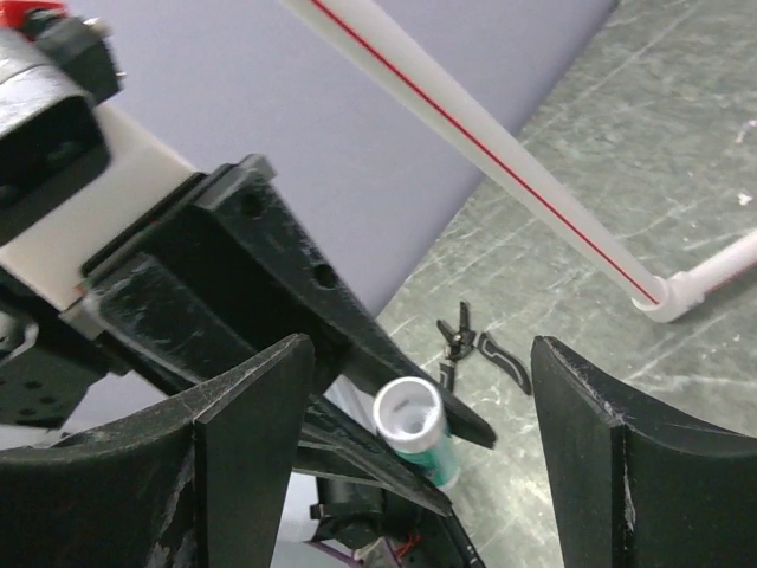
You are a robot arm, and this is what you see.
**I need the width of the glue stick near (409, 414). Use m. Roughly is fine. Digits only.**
0.02

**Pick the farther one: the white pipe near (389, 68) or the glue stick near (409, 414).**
white pipe

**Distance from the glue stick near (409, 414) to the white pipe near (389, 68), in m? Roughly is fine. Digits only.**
0.15

